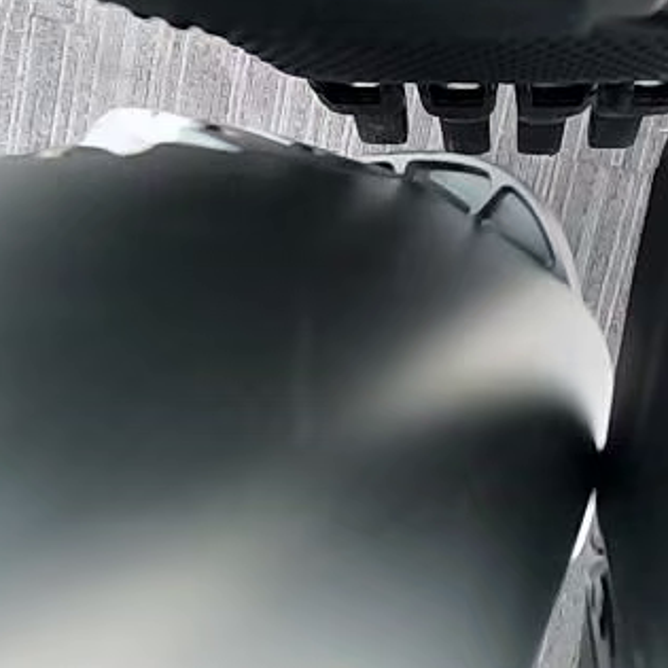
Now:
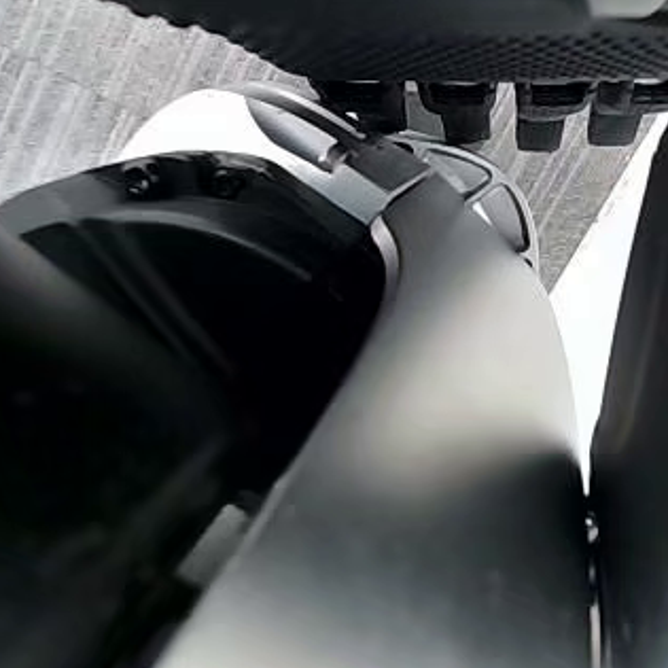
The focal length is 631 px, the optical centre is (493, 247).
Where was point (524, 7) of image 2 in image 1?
on the gripper
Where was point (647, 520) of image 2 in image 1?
on the gripper
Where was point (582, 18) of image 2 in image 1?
on the gripper
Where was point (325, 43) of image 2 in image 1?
on the gripper
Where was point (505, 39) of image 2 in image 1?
on the gripper
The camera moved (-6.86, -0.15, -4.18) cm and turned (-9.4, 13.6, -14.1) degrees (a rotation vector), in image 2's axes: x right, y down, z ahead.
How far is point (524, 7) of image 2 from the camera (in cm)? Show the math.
Match in image 1: it moves with the camera, so can't triangulate
Depth ~ 6.1 cm
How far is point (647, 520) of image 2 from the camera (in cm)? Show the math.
Match in image 1: it moves with the camera, so can't triangulate
Depth ~ 6.3 cm
